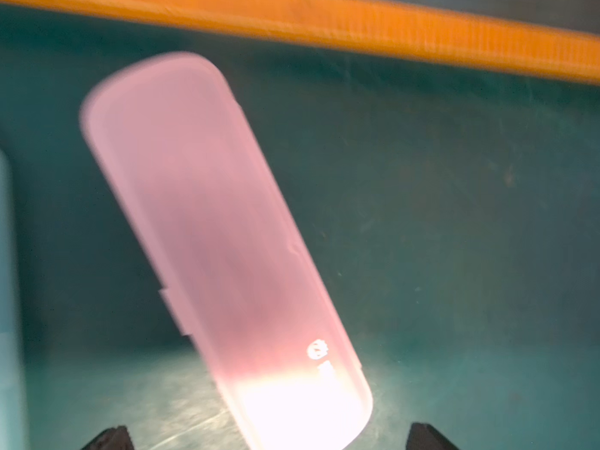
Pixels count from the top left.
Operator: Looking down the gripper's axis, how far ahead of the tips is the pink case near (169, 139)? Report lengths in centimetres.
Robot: 9.4
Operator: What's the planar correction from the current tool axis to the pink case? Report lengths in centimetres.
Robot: 5.0 left and 7.6 up
